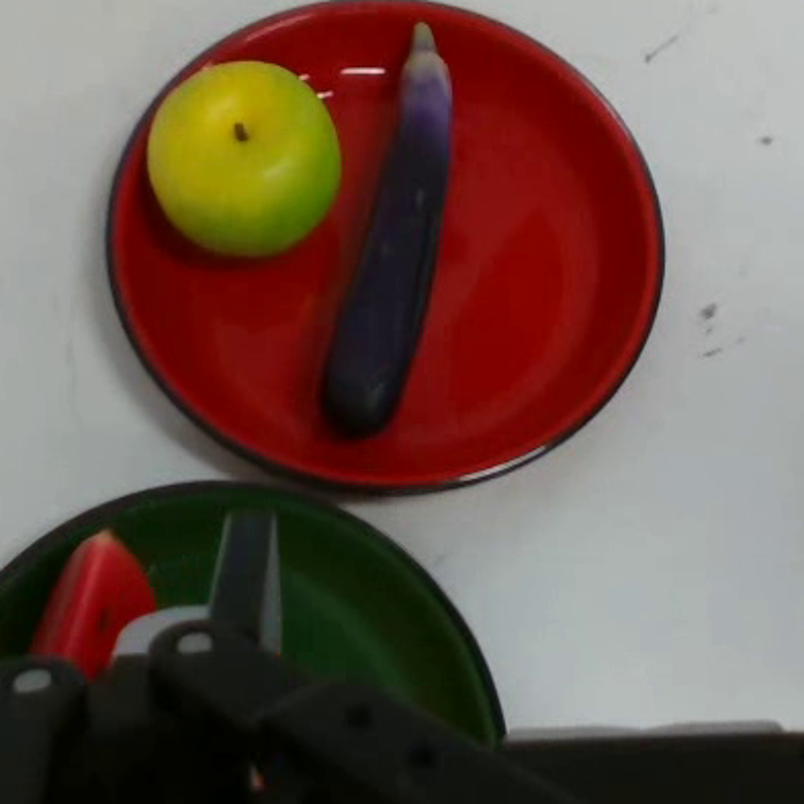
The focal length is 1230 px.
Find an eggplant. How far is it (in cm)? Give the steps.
Pixel: (391, 248)
Opposite edges: (369, 226), (438, 244)
Span in the image = √((438 − 369)² + (244 − 226)²) = 71 px
Real span ≈ 3.0 cm
Depth = focal length × real span / span in the image = 1230 × 3.0 / 71 = 52.0 cm
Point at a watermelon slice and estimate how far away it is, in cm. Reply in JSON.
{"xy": [95, 602], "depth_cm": 41.1}
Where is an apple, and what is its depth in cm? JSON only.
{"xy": [240, 158], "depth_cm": 50.4}
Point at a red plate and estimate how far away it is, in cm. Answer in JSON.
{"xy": [551, 309], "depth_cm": 53.8}
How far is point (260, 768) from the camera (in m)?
0.12
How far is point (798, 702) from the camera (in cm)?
48.0
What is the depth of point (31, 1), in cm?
59.8
